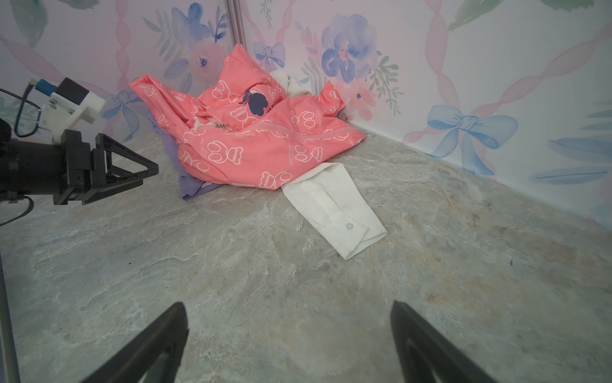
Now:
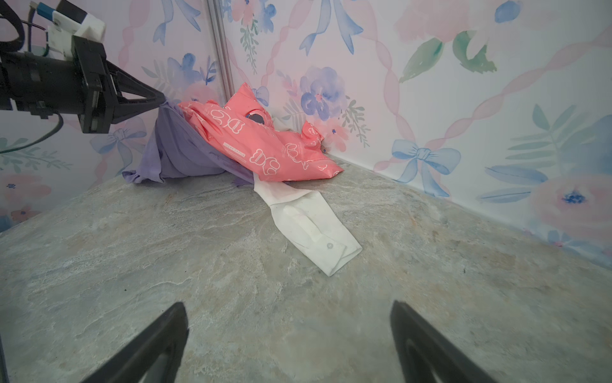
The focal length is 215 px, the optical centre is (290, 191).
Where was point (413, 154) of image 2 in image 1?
[455, 123]
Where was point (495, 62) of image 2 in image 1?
out of view
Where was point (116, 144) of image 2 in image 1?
[120, 108]
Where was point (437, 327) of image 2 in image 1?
[476, 327]
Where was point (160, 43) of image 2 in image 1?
out of view
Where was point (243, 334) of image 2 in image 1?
[252, 318]
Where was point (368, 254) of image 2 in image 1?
[395, 238]
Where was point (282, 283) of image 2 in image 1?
[296, 265]
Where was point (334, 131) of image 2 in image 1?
[359, 96]
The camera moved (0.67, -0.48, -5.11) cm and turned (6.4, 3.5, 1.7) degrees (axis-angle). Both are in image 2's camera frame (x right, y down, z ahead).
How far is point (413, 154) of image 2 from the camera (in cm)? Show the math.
In image 1: (455, 123)
Lens distortion: small
Without the rotation = (455, 123) rotated by (-6.4, -3.5, -1.7) degrees = (429, 147)
Shift in x = 429 - 413 = 16 px
Pixels from centre = 429 - 290 = 139 px
Depth = (focal length * move right - pixels from centre * move ahead) / shift = (215 * 0.67 - 139 * (-5.11)) / 16 = (144.05 - (-710.29)) / 16 = 854.34 / 16 = 53.4 cm
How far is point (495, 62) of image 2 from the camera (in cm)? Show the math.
In image 1: out of view, so can't triangulate
Depth by eye ~ 37.1 cm
